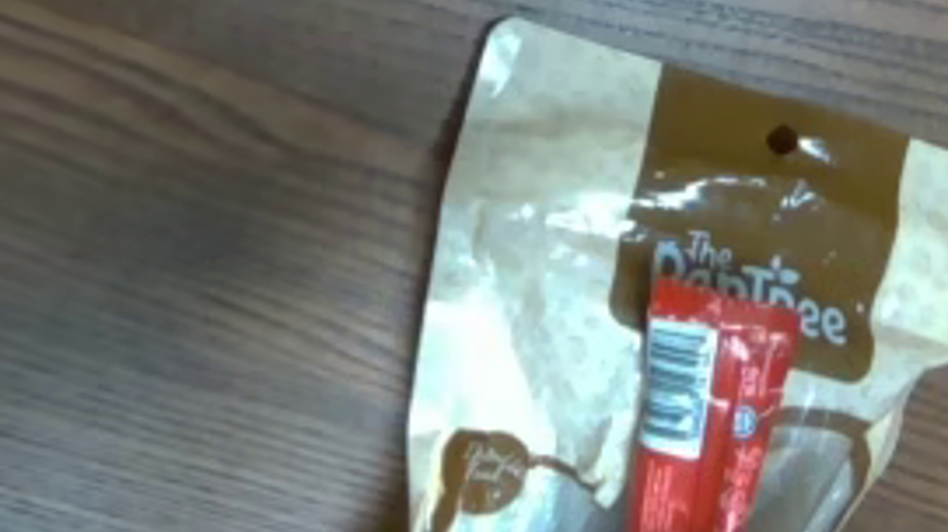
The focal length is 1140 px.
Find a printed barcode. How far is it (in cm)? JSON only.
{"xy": [680, 344], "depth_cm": 26.5}
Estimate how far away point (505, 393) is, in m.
0.28
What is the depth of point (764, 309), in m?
0.27
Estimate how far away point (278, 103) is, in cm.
27.5
